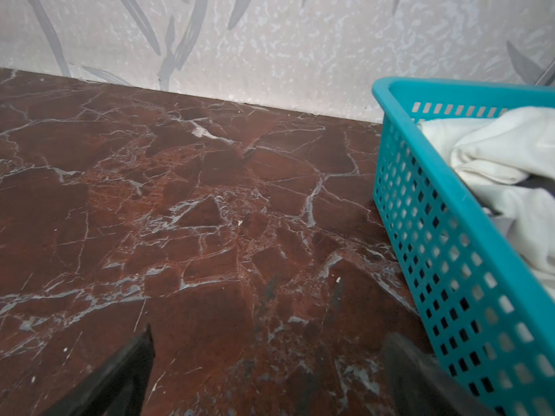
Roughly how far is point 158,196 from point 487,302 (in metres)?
0.261

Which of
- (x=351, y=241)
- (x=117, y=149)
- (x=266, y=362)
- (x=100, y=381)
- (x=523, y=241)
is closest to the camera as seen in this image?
(x=100, y=381)

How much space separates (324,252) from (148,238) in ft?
0.528

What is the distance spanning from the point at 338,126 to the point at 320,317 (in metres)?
0.282

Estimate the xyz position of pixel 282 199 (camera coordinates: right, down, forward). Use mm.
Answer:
(5, -9, 255)

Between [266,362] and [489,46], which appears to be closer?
[266,362]

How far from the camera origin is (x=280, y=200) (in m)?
0.254

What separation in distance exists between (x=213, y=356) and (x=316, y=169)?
0.218 metres

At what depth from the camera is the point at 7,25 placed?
15.74 inches

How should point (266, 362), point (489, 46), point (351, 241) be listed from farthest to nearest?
point (489, 46) > point (351, 241) > point (266, 362)

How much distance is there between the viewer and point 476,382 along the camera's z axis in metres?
0.119

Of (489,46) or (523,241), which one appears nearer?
(523,241)

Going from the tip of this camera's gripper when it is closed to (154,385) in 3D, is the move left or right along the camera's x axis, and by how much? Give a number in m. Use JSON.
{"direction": "left", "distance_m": 0.070}

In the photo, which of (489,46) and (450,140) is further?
(489,46)

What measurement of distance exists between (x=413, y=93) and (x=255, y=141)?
0.611 feet

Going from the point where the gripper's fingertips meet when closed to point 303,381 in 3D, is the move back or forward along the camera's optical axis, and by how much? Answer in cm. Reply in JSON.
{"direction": "forward", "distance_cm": 5.7}

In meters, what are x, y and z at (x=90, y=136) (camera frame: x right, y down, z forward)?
(-0.248, -0.089, 0.297)

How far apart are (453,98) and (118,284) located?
1.081 ft

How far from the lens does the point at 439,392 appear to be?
0.218ft

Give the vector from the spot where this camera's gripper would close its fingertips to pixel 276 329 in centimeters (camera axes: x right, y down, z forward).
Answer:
(0.5, 3.2, 7.5)

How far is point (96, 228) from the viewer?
0.208 meters

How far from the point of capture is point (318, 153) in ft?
1.040

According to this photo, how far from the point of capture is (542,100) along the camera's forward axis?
8.99 inches

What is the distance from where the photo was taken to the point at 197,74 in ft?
1.365

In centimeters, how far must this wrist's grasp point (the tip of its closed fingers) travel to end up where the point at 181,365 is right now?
9.0

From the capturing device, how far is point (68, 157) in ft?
0.873

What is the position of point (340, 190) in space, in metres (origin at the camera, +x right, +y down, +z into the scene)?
(0.071, -0.019, 0.274)
